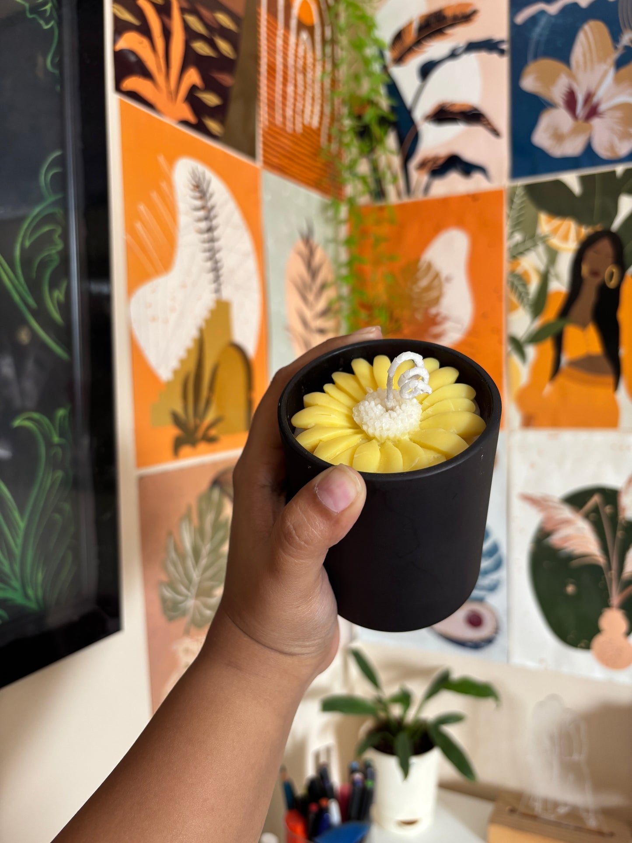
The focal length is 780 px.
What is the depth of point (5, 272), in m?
0.547
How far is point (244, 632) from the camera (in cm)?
49.8
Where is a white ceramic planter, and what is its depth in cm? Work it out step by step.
Pixel: (405, 794)
Opposite edges: (403, 836), (413, 755)
Apparent span = sqrt((413 - 403)^2 + (836 - 755)^2) = 82 px
Physical span: about 9.2 cm
Depth = focal length * physical span / apparent span = 780 * 9.2 / 82 = 87.5 cm
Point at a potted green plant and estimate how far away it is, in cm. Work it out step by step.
Pixel: (408, 745)
Opposite edges: (406, 688), (410, 833)
Apparent span = sqrt((410 - 406)^2 + (833 - 688)^2) = 145 px
Physical span: about 16.6 cm
Depth = focal length * physical span / apparent span = 780 * 16.6 / 145 = 89.3 cm
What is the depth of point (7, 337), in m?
0.547
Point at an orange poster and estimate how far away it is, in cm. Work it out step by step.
Pixel: (191, 290)
Opposite edges: (181, 131), (201, 454)
Apparent span = sqrt((201 - 181)^2 + (454 - 131)^2) = 324 px
Physical span: about 29.6 cm
Depth = focal length * physical span / apparent span = 780 * 29.6 / 324 = 71.3 cm
